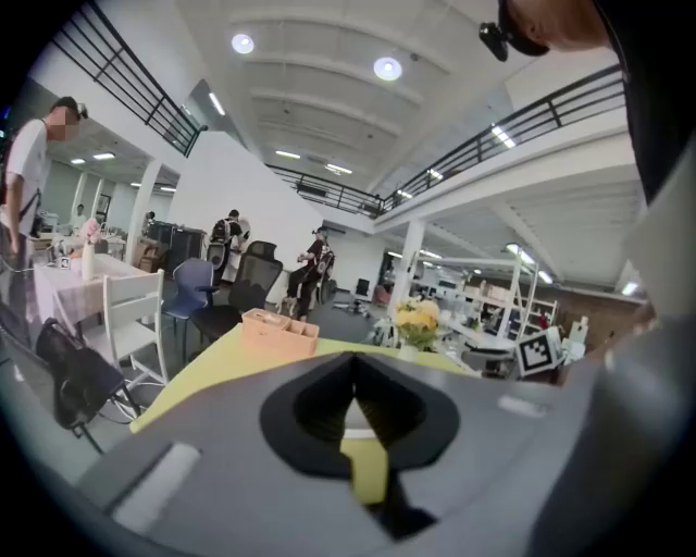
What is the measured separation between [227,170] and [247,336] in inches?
159.19

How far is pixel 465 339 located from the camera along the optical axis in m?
1.655

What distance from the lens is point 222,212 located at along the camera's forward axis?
9.410 feet

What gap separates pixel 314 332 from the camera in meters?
0.701

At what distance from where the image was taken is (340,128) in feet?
15.182

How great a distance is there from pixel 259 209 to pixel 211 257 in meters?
1.424

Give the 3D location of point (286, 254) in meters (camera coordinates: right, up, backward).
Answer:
(-1.367, 0.423, -3.399)

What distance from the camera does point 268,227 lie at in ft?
10.578

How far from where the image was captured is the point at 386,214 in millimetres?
4371

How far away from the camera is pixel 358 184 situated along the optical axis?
7208 millimetres

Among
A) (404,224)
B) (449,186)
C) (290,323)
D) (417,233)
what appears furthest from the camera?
(404,224)

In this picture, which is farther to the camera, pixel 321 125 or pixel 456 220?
pixel 321 125

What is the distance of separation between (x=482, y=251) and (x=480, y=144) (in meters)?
3.191

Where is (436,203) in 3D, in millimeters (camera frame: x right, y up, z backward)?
(1502, 1207, -2530)

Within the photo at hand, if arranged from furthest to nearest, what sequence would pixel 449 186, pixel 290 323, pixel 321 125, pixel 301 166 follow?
pixel 301 166 → pixel 321 125 → pixel 449 186 → pixel 290 323

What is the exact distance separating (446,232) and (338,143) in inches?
200.68

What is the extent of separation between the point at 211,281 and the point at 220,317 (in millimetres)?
368

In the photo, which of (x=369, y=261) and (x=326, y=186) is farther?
(x=369, y=261)

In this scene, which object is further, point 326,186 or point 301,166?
point 301,166

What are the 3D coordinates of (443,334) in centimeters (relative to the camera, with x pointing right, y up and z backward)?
(131.6, -86.3, -205.9)

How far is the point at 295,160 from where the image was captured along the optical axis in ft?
20.397

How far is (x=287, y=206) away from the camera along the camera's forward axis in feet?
10.789

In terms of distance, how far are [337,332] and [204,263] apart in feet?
6.951
